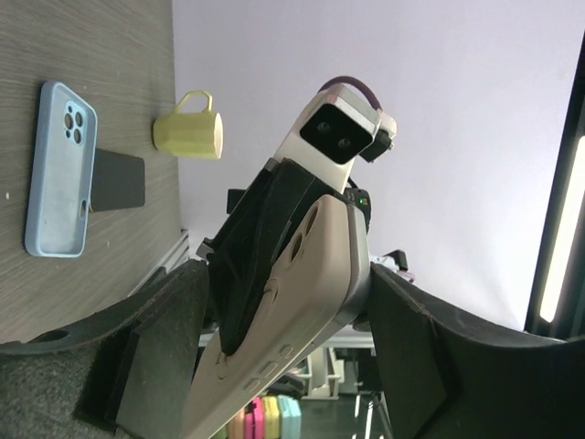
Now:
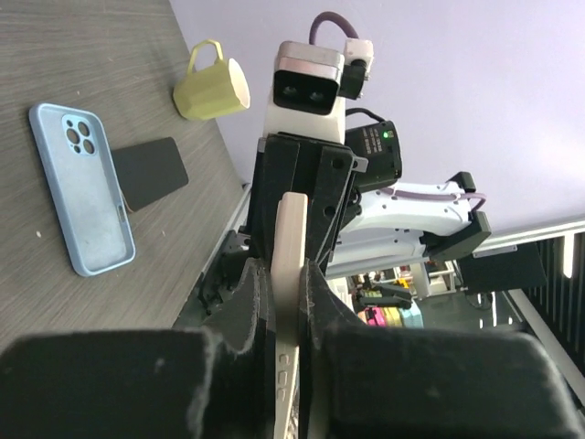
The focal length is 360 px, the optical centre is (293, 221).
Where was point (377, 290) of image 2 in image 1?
hidden
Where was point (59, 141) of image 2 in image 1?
[58, 120]
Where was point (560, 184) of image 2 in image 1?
[452, 301]
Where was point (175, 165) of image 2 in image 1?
[138, 185]
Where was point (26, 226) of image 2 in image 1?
[2, 183]
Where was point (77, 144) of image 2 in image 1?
[69, 130]
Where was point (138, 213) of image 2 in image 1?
[95, 215]
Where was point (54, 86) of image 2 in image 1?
[69, 73]
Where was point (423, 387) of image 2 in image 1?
on the gripper
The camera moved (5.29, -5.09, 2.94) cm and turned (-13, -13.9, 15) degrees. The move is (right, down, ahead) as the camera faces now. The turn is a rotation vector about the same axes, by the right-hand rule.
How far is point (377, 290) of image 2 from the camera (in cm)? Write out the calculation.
In image 1: hidden, so can't triangulate
Depth by eye ~ 160.6 cm
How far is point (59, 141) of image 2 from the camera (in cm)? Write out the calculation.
In image 1: (58, 120)
Lens distortion: small
Without the rotation = (58, 120) rotated by (13, 13.9, -15) degrees = (129, 97)
Parallax in x = 129 - 59 = 70 px
Pixels from centre = 129 - 293 = -164 px
Depth = (focal length * move right - pixels from centre * move ahead) / parallax = (360 * 5.29 - (-164) * 2.94) / 70 = (1904.4 - (-482.16)) / 70 = 2386.56 / 70 = 34.1 cm
